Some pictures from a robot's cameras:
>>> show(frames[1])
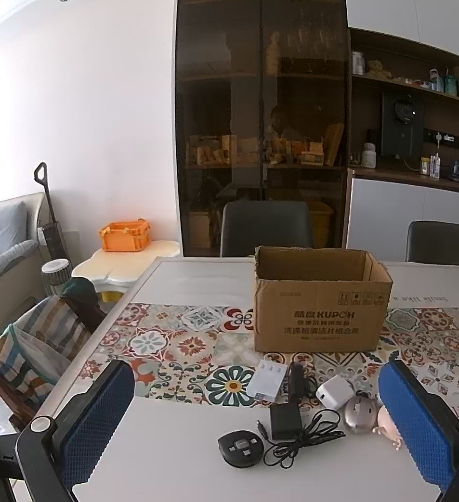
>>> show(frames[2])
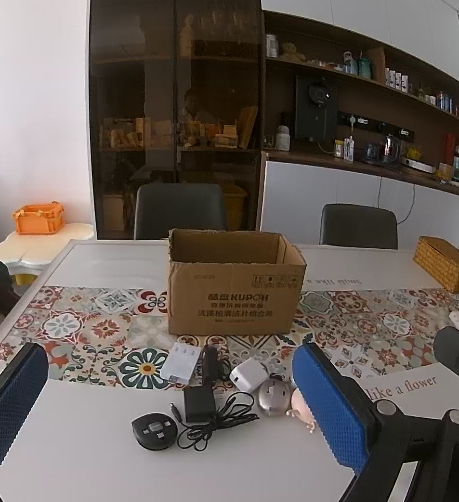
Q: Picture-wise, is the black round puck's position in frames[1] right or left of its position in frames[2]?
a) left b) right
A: b) right
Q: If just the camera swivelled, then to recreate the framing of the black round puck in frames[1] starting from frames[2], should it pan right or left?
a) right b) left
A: b) left
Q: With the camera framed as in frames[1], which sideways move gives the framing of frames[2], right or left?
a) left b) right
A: b) right
